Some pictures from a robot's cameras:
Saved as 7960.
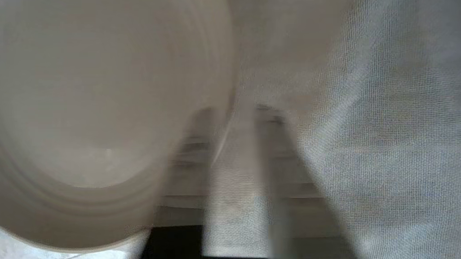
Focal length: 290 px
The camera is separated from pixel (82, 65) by 0.170m.
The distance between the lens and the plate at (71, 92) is 0.173m.
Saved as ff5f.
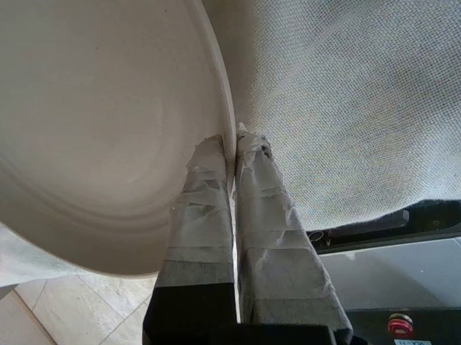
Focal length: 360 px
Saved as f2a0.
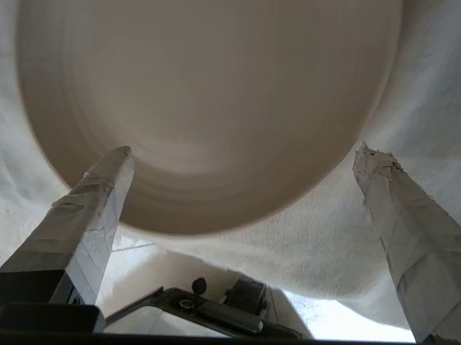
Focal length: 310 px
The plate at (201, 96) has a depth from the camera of 0.166m.
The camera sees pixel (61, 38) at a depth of 0.180m.
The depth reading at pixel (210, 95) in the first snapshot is 0.159m.
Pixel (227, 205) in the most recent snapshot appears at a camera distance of 0.158m.
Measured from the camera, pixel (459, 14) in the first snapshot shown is 0.123m away.
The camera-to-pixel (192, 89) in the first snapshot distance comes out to 0.163m.
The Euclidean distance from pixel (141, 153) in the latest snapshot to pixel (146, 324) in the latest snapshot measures 0.364m.
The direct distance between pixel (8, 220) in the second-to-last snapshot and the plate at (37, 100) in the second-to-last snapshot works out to 0.074m.
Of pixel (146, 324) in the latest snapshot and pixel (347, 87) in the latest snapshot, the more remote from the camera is pixel (146, 324) in the latest snapshot.
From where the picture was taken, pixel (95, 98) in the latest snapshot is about 0.183m away.
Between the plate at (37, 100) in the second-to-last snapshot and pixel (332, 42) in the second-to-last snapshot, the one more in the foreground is pixel (332, 42) in the second-to-last snapshot.
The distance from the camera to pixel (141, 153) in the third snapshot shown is 0.179m.
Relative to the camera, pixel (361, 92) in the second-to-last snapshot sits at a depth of 0.124m.
